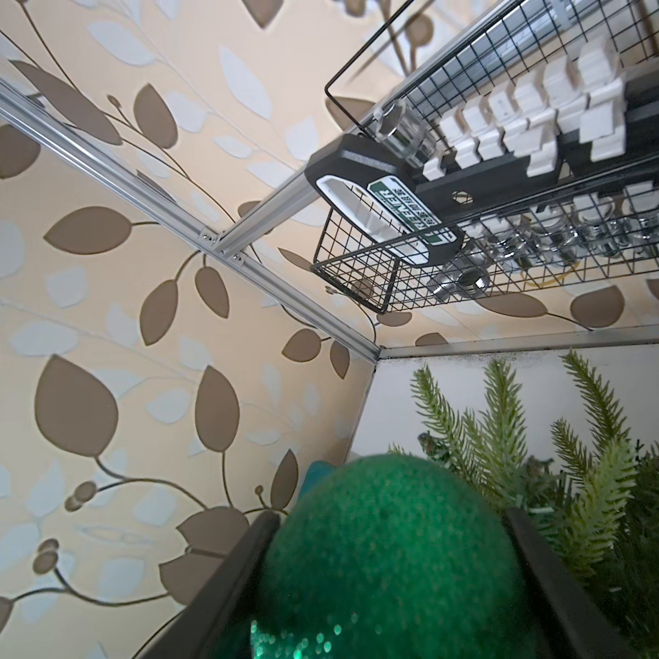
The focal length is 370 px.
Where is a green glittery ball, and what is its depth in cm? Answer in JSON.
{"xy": [390, 575], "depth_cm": 6.9}
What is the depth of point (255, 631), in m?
0.074
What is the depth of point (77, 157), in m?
0.588
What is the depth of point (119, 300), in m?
0.626
